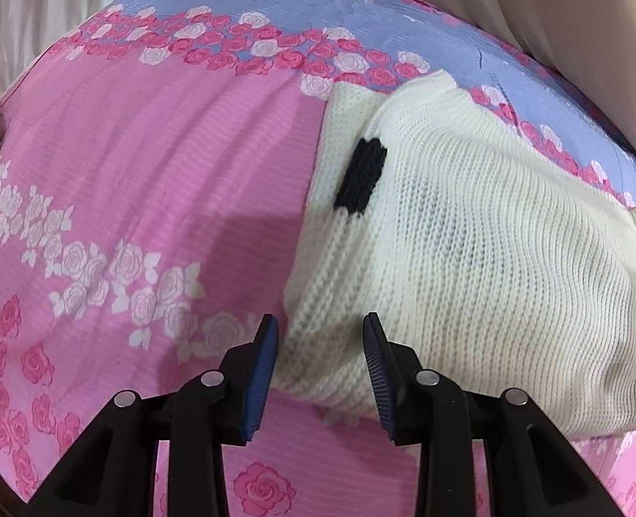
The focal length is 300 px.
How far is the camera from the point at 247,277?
0.576 feet

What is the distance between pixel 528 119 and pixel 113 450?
1.399ft

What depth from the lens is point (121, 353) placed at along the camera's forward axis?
15.0 centimetres

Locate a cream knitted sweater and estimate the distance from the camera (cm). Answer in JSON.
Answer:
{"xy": [478, 258], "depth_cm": 15.8}

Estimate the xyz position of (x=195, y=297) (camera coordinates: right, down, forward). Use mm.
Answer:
(-72, 24, 167)

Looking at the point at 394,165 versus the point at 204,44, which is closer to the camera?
the point at 394,165

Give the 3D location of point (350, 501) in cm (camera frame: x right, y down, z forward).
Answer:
(2.0, 15.0, 14.1)

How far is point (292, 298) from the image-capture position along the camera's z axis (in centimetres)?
13.6

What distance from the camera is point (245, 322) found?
0.550ft

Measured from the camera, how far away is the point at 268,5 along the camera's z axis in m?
0.285

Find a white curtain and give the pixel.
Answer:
(16, 10)

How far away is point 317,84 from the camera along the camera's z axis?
0.777ft

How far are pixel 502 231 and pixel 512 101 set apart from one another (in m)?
0.235

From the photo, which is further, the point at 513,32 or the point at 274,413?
the point at 513,32

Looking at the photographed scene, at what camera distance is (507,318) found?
14.9 centimetres

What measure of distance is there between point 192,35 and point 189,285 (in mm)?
287

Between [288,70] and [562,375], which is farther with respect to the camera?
[288,70]

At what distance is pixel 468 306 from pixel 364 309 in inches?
2.60

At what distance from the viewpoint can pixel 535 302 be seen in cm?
15.0
